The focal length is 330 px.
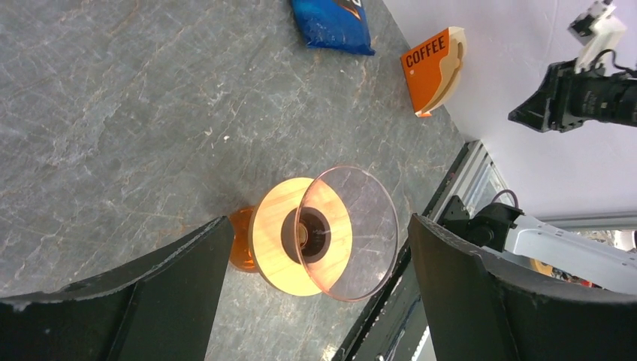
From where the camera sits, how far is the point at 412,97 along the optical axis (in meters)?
0.704

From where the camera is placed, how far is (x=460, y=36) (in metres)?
0.624

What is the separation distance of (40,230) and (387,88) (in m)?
0.592

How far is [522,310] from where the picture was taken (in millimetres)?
65

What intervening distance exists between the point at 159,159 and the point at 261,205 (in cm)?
17.0

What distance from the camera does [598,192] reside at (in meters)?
0.762

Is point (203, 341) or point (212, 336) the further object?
point (212, 336)

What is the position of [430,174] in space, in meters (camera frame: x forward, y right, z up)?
(0.705, 0.231, 0.014)

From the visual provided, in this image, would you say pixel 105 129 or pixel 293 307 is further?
pixel 293 307

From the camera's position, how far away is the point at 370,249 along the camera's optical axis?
332 millimetres

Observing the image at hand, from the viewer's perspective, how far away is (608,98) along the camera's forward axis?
429 mm

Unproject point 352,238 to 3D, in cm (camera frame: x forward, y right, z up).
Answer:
(36.4, 3.2, -6.4)

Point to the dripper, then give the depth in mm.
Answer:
(279, 241), 316 mm

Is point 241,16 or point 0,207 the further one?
point 241,16

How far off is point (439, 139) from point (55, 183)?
27.15 inches

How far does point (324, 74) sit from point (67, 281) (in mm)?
463

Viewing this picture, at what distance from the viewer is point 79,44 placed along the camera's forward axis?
1.192 ft

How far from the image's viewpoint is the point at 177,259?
0.093m
